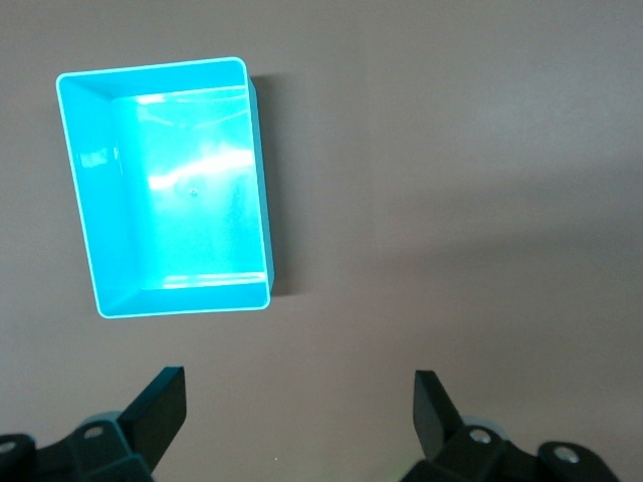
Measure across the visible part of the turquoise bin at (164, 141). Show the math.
Actual size ≈ 32.4 cm
Edge pixels: (154, 65), (178, 312)
Apparent size = sqrt((178 - 154)^2 + (312 - 65)^2) = 248 px
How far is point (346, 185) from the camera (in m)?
0.589
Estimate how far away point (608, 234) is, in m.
0.591
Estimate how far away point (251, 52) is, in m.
0.559
